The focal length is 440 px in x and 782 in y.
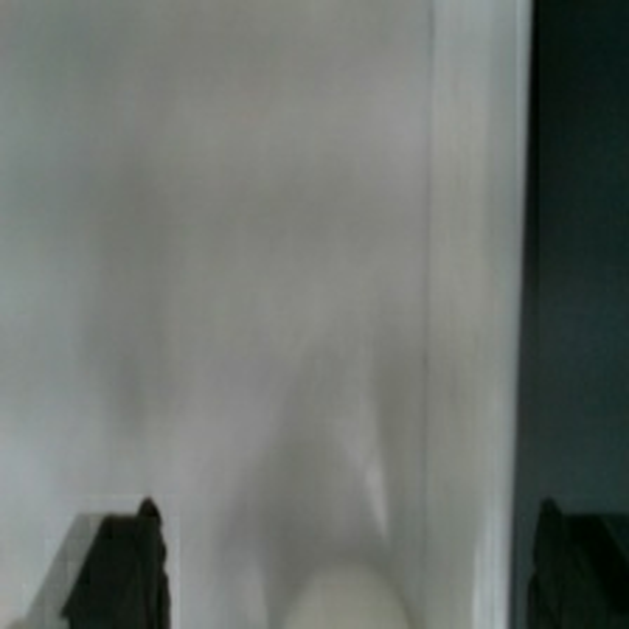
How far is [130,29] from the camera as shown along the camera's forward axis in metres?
0.099

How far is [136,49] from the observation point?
9.9 centimetres

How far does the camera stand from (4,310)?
10.3cm

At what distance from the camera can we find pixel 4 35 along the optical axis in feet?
0.315

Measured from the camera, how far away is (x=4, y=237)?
0.101m

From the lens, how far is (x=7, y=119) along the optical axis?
9.8 cm

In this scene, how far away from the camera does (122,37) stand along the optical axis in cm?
9.9

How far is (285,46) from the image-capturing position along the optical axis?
0.334ft

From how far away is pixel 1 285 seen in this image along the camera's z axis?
0.102 metres
